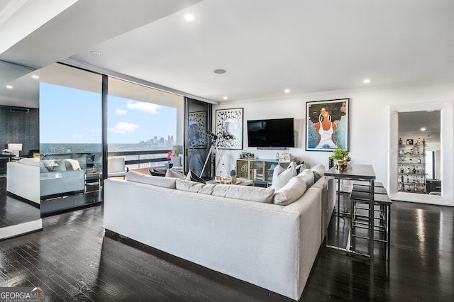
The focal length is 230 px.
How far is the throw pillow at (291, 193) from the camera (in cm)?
193.7
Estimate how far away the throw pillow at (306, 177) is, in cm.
265.0
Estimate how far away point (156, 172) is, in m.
3.402
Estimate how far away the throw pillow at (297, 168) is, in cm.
341.8
